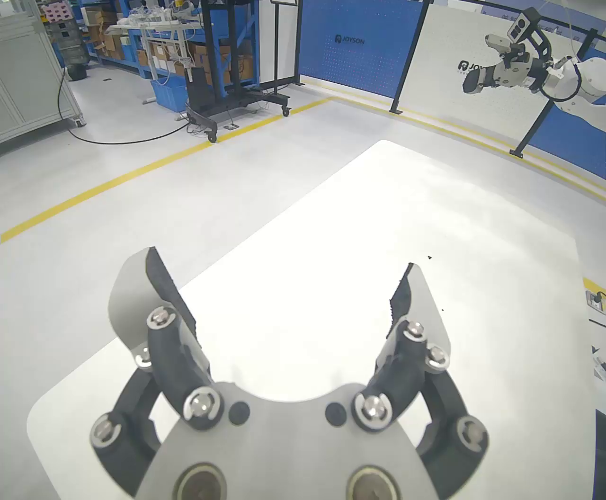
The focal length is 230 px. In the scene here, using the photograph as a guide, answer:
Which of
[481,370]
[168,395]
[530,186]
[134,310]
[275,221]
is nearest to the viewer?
[168,395]

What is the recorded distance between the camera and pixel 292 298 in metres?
0.339

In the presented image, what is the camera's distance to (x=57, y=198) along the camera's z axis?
134.4 cm

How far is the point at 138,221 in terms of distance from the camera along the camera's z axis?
4.127 ft

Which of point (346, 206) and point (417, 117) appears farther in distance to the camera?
point (417, 117)

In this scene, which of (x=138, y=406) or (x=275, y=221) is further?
(x=275, y=221)

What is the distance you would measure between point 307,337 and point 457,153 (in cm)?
274.2

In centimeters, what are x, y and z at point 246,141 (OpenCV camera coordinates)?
(-38.2, -99.6, 198.9)

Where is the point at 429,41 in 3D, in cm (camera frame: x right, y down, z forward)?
(144.1, -218.9, 215.0)

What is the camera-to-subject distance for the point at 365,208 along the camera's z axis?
501 mm

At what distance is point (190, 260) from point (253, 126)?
1.700 metres

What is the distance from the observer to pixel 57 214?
1251 mm

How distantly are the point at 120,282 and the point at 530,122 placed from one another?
3.413 m

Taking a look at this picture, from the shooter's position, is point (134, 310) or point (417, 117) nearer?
point (134, 310)

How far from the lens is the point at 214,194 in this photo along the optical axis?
1465 millimetres

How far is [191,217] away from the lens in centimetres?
131.3

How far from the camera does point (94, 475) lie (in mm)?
190

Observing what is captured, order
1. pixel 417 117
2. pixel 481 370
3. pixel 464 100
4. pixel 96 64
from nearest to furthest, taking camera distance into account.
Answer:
pixel 481 370
pixel 464 100
pixel 417 117
pixel 96 64

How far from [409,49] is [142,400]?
3450 mm

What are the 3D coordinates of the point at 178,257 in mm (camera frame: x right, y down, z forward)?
(-551, 16, 1114)

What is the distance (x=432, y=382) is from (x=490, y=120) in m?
3.342

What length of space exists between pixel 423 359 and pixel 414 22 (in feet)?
11.165

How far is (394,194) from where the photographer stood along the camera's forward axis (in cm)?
54.7
